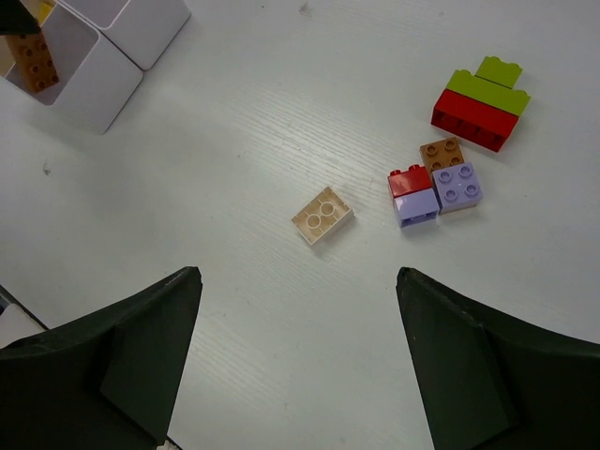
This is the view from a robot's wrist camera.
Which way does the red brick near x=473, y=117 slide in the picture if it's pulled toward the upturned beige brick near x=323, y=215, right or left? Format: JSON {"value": "left"}
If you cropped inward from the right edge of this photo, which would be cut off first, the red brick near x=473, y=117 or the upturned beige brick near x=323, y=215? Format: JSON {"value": "the red brick"}
